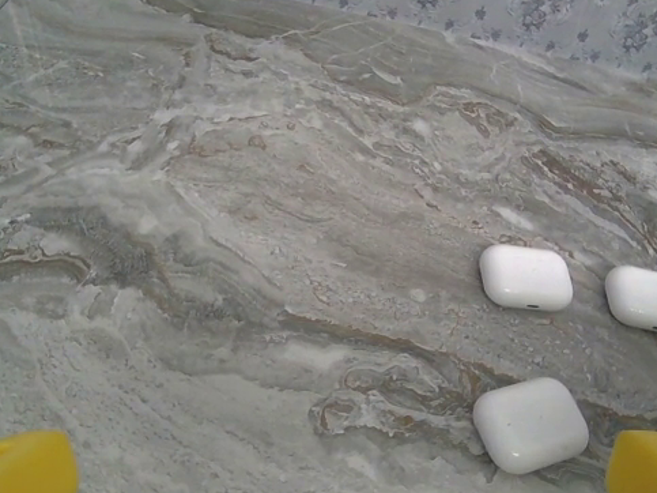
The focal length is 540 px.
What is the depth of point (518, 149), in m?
0.455
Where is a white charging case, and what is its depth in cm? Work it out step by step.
Pixel: (531, 279)
Edges: (481, 273), (570, 281)
Apparent size = √((570 − 481)² + (281 − 273)²) = 89 px
Real size ≈ 5.9 cm
Distance = focal length × real size ÷ apparent size = 540 × 5.9 ÷ 89 = 35.8 cm
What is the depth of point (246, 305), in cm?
31.6
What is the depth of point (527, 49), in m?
0.564
